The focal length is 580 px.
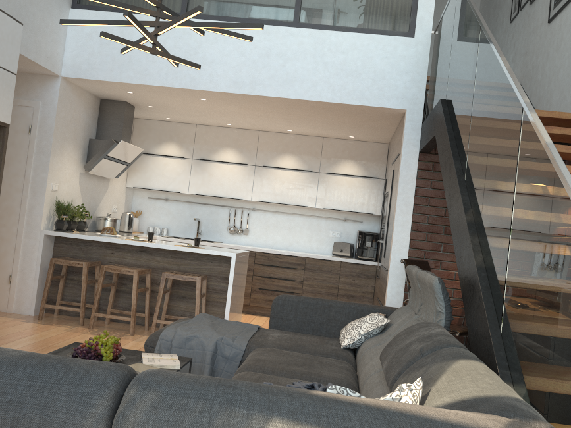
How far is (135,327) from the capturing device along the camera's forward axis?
19.1ft

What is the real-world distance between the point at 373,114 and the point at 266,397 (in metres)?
4.89

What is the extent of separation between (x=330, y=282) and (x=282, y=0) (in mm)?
3440

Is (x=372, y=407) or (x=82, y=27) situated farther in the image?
(x=82, y=27)

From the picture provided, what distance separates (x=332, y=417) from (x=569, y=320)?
2.70ft

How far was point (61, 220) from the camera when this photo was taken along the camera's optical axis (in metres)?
6.01

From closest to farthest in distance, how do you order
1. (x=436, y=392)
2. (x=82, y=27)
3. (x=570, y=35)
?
(x=436, y=392)
(x=570, y=35)
(x=82, y=27)

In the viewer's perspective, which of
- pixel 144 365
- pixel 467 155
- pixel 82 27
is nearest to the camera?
pixel 144 365

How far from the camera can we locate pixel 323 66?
564 cm

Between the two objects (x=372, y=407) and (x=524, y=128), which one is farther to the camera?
(x=524, y=128)

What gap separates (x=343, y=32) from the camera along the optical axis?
5631mm

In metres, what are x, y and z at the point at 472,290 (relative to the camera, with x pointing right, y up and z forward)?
(0.88, -0.36, 2.73)

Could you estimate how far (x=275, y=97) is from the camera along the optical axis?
5.70 meters

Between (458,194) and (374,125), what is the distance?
3.31 m

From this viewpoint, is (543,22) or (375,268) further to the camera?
(375,268)

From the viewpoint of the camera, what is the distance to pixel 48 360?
142cm

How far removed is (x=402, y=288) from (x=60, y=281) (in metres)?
3.41

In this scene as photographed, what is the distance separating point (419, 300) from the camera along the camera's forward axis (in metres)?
3.66

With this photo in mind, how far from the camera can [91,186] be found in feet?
22.5

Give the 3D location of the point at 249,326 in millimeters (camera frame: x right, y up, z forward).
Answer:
(-251, -778, 4064)

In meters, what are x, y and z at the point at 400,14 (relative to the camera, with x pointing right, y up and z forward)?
(1.11, 1.93, 5.63)

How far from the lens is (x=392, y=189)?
6.25 meters

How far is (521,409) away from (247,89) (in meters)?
4.70
